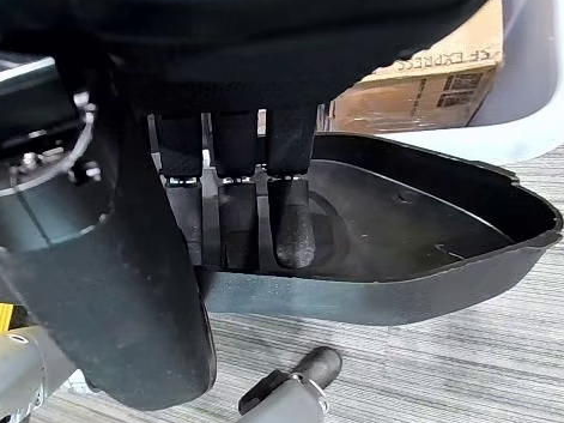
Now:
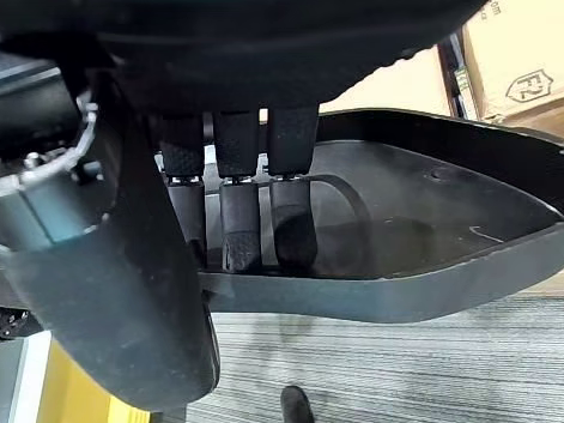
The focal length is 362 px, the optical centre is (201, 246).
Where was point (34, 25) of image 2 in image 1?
on the gripper
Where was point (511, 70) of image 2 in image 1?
hidden
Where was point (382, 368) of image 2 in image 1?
hidden
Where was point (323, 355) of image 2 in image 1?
hidden
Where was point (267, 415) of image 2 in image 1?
hidden
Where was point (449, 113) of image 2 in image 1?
hidden
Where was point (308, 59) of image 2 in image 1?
on the gripper
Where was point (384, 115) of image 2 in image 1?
moved
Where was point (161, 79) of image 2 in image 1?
on the gripper
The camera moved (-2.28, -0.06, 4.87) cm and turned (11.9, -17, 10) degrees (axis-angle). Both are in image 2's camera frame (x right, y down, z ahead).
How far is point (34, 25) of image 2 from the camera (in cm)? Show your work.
Match in image 1: it moves with the camera, so can't triangulate
Estimated depth ≈ 4.7 cm
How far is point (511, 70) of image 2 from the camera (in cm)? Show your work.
Match in image 1: hidden, so can't triangulate
Estimated depth ≈ 37.0 cm
